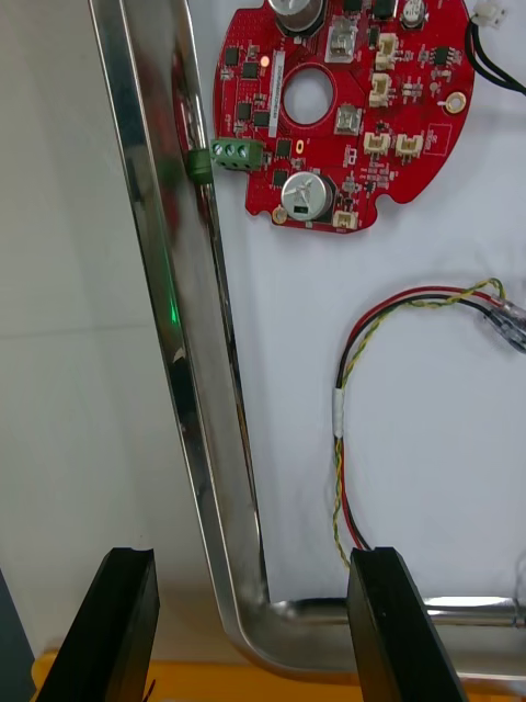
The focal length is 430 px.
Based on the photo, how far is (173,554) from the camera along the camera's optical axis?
24.5cm

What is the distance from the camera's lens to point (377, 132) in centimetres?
14.9

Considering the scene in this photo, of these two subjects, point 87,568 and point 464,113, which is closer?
point 464,113

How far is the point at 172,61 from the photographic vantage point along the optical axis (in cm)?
15.4

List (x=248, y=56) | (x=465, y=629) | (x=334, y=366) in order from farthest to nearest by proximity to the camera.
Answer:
(x=465, y=629) > (x=334, y=366) > (x=248, y=56)

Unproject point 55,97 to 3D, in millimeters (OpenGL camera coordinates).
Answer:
(-82, 104, -176)

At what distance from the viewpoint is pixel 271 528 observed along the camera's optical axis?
0.729 ft

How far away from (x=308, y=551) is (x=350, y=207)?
6.65 inches

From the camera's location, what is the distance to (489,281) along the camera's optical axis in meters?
0.168

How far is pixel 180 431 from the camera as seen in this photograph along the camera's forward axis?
17.9cm

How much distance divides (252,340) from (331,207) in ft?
0.215

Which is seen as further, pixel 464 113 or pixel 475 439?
pixel 475 439

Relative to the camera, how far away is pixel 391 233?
17.0 cm

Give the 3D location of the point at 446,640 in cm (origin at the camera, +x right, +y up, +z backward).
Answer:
(9.6, -14.4, -21.2)

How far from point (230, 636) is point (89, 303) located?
6.95 inches

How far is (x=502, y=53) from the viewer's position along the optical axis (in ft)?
0.480

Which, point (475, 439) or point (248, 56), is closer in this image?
point (248, 56)

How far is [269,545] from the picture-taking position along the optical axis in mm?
225

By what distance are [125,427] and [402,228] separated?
0.160 meters

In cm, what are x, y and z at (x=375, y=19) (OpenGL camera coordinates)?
(4.0, 10.8, -14.0)

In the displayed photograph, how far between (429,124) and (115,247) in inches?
5.24

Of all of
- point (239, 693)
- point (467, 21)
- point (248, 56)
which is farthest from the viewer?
point (239, 693)

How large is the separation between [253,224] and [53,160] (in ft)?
0.300
